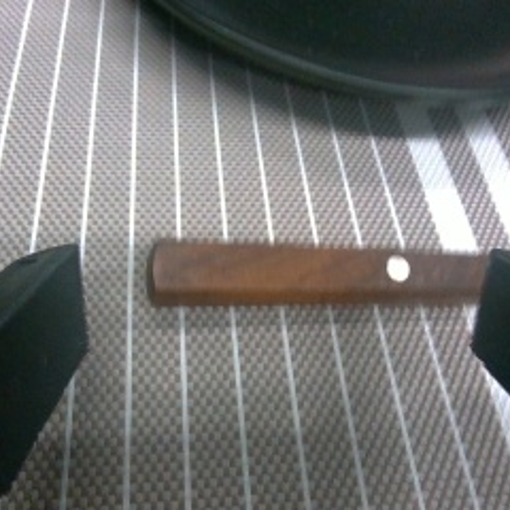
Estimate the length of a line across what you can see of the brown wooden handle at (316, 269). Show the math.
True size ≈ 1.4 cm
Endpoints: (316, 247), (316, 302)
Size in the image = 302 − 247 = 55 px
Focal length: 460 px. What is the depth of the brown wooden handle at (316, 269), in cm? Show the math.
Distance = focal length × true size ÷ size in the image = 460 × 1.4 ÷ 55 = 11.7 cm
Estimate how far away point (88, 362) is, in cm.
10.8
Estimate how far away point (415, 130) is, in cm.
15.6
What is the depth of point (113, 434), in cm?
10.1
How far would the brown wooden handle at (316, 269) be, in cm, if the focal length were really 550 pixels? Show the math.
Distance = focal length × true size ÷ size in the image = 550 × 1.4 ÷ 55 = 14.0 cm
